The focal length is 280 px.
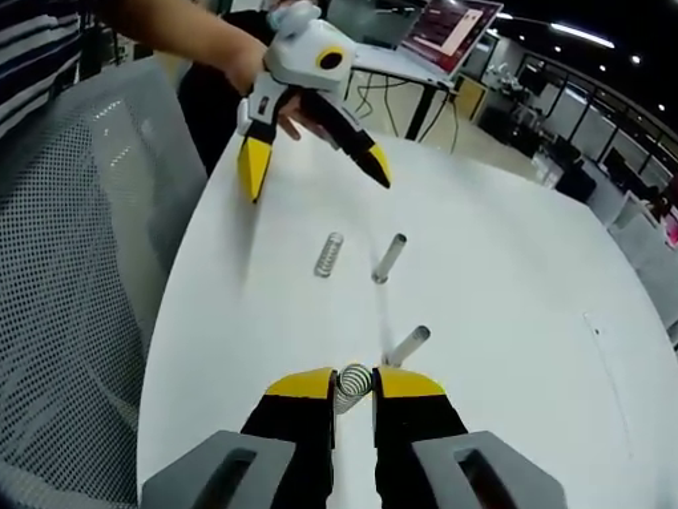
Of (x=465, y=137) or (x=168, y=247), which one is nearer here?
(x=168, y=247)

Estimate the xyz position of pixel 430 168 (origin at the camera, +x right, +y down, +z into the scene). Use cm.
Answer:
(17.5, -16.6, 50.5)

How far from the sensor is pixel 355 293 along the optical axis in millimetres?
263

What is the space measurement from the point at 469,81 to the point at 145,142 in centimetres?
499.9

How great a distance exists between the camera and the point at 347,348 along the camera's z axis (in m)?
0.221

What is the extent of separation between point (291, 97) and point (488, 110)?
4.903m

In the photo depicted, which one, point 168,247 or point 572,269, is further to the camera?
point 572,269

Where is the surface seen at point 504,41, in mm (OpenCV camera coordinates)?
(3208, -4131, 3578)

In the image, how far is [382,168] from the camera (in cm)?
28.3

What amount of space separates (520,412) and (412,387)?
0.220 meters

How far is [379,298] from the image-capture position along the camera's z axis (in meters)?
0.265

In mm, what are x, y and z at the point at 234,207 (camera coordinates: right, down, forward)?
(-119, -52, 302)

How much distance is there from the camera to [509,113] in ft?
12.149

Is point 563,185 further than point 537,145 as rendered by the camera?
No

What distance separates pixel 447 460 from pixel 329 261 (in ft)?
0.764

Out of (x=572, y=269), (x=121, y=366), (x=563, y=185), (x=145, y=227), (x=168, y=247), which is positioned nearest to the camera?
(x=121, y=366)

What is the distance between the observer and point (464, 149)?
3.002 meters

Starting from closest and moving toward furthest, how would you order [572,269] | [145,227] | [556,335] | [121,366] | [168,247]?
[121,366]
[145,227]
[168,247]
[556,335]
[572,269]

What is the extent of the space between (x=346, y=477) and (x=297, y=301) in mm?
152

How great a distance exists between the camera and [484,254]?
35.9cm

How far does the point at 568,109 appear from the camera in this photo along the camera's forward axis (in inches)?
127.38

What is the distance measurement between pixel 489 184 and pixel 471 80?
14.831 feet

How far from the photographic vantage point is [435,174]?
491mm
